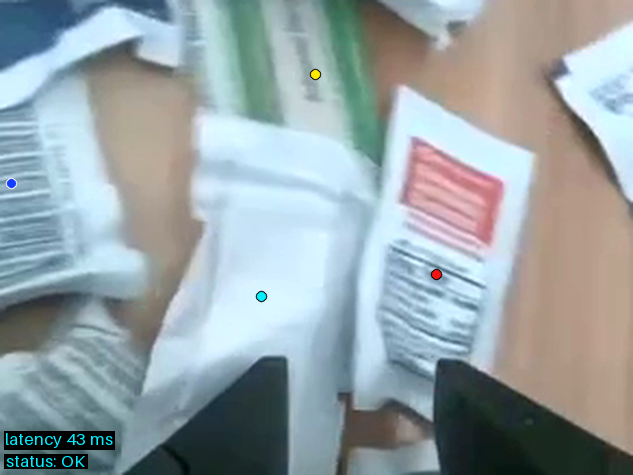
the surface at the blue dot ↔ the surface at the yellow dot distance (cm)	5.4
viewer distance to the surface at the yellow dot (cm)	12.4
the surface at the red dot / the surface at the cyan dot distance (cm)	3.2
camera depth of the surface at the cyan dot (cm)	11.2
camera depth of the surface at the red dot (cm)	12.3
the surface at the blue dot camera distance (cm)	10.6
